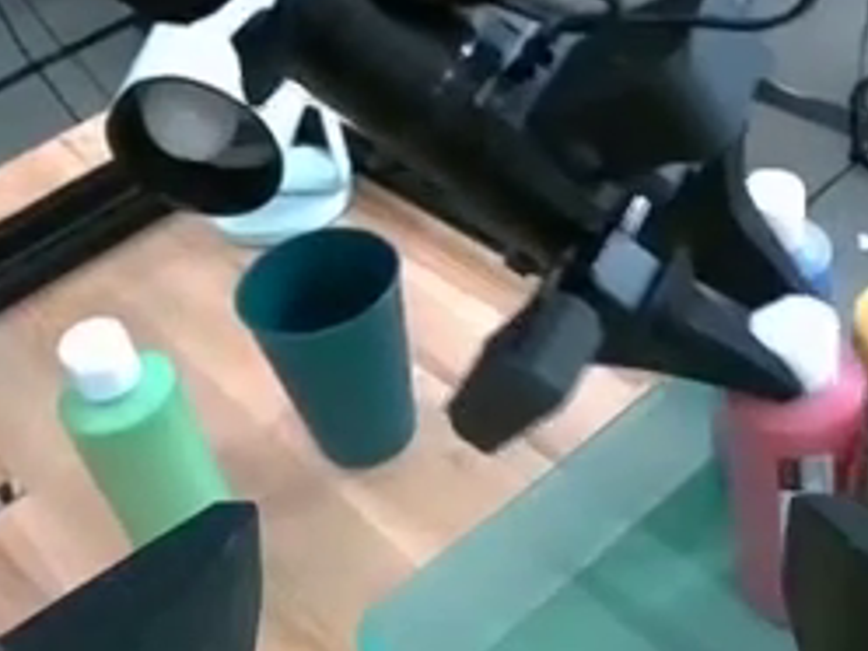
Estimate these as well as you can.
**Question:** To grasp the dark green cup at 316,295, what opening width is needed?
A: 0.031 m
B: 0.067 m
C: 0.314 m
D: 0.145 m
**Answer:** B: 0.067 m

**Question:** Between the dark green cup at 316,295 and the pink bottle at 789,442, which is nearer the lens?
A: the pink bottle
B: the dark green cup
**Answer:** A: the pink bottle

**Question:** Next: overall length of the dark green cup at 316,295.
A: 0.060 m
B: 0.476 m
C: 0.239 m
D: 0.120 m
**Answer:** D: 0.120 m

